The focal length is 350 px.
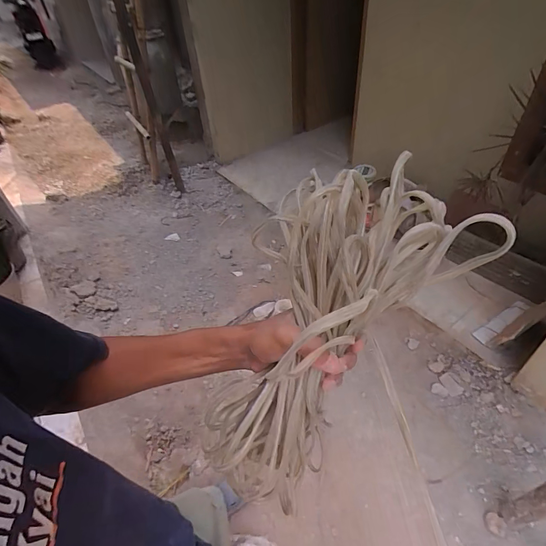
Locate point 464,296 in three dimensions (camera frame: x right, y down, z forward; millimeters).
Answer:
(1143, 143, 2089)

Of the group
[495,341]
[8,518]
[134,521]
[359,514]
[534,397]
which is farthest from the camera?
[495,341]

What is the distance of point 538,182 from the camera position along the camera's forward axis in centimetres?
183.8

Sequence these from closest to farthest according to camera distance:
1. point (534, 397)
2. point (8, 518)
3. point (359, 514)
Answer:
point (8, 518)
point (359, 514)
point (534, 397)

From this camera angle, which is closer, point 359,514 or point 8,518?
point 8,518

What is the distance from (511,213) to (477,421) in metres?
1.21

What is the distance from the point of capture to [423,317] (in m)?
1.98

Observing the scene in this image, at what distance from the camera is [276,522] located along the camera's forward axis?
4.352 ft

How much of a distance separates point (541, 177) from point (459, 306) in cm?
79.0

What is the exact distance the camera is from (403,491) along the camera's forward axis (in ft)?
4.39

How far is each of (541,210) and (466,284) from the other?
1.821 ft

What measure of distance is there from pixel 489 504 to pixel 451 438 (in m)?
0.25

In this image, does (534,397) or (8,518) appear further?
(534,397)

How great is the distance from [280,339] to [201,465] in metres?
1.39

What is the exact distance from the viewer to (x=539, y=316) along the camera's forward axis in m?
1.70

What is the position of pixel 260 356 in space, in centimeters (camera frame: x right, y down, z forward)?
(-1.3, 8.7, 36.3)

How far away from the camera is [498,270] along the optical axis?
2.12 m

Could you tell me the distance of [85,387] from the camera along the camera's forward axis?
41.1cm

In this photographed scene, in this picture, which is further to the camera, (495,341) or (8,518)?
(495,341)

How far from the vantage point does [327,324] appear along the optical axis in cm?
19.6

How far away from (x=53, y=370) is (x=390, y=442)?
145.2 centimetres

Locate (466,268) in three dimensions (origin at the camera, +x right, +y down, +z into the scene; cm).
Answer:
(17.1, -0.4, 30.9)

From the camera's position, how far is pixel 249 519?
4.378 ft
